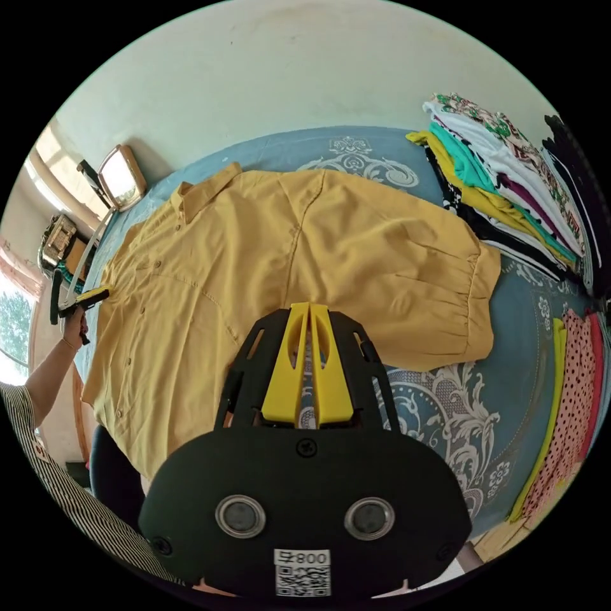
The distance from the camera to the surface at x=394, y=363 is 8 inches.
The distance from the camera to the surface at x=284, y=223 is 12 inches.
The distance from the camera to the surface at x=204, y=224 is 15 inches.
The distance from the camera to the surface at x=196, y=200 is 15 inches.
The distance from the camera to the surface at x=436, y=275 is 9 inches.
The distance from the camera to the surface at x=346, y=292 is 9 inches.
